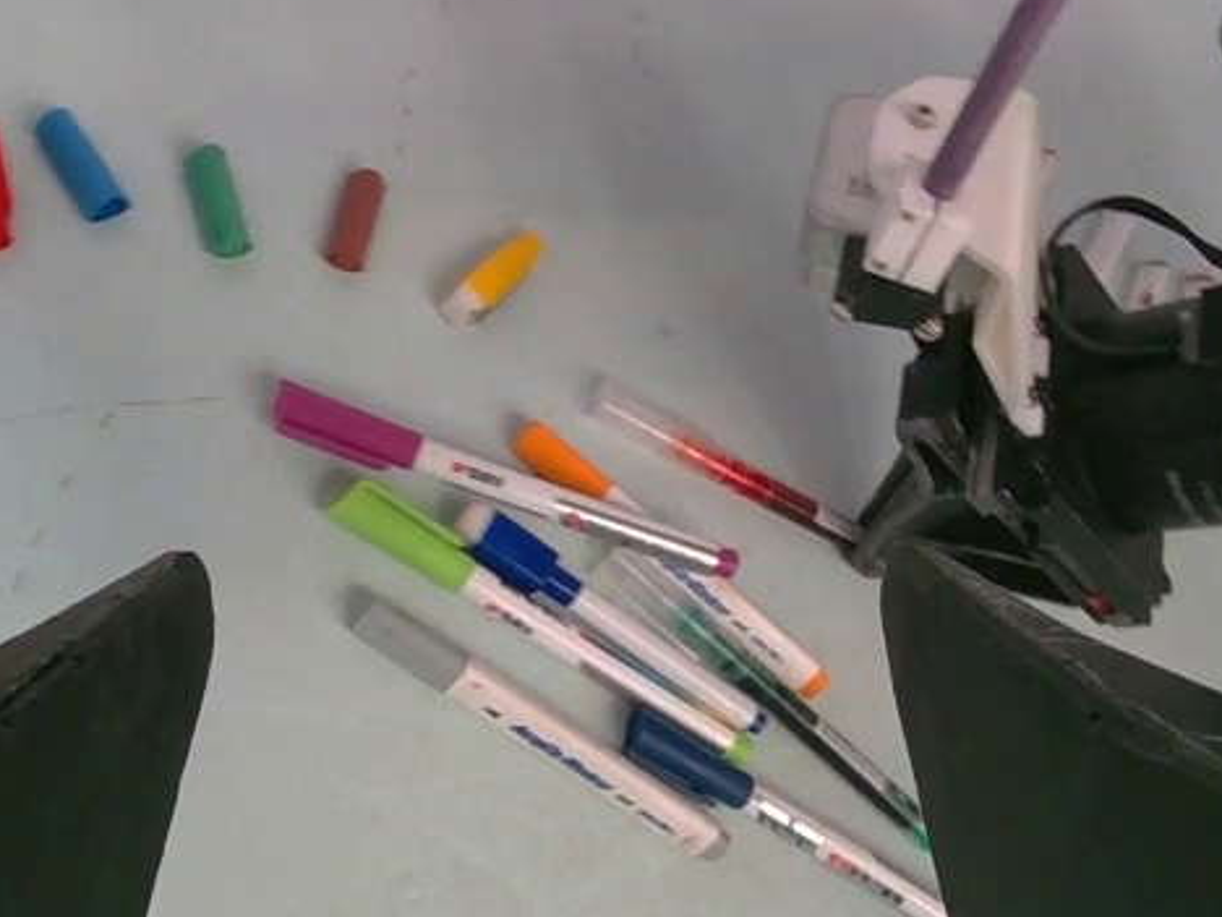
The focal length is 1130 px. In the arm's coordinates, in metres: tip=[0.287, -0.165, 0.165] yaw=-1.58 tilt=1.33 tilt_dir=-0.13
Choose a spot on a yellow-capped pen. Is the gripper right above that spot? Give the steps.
Yellow-capped pen: at (492, 280)
Going straight down, the gripper lands at: (280, 743)
Offset right in the image ~ 0.047 m
Offset up in the image ~ 0.137 m
Image right, in the arm's axes = (cos(yaw), sin(yaw)) = (cos(-1.58), sin(-1.58)) = (-0.009, -1.000)
Image up, in the arm's axes = (-sin(yaw), cos(yaw)) = (1.000, -0.009)
Move = offset right * image right + offset up * image up = 0.047 * (-0.009, -1.000) + 0.137 * (1.000, -0.009) = (0.137, -0.048) m
Goal = tip + move = (0.287, -0.165) + (0.137, -0.048) = (0.424, -0.213) m
Distance to move = sqrt(0.137**2 + (-0.048)**2) = 0.145 m
Lined up (within 0.02 m)? 0.145 >= 0.02, so no
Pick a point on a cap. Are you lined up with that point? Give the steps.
Cap: at (661, 751)
Going straight down, the gripper lands at: (280, 743)
Offset right in the image ~ 0.104 m
Offset up in the image ~ 0.004 m
Image right, in the arm's axes = (cos(yaw), sin(yaw)) = (cos(-1.58), sin(-1.58)) = (-0.009, -1.000)
Image up, in the arm's axes = (-sin(yaw), cos(yaw)) = (1.000, -0.009)
Move = offset right * image right + offset up * image up = 0.104 * (-0.009, -1.000) + 0.004 * (1.000, -0.009) = (0.003, -0.104) m
Goal = tip + move = (0.287, -0.165) + (0.003, -0.104) = (0.290, -0.269) m
Distance to move = sqrt(0.003**2 + (-0.104)**2) = 0.104 m
Lined up (within 0.02 m)? 0.104 >= 0.02, so no
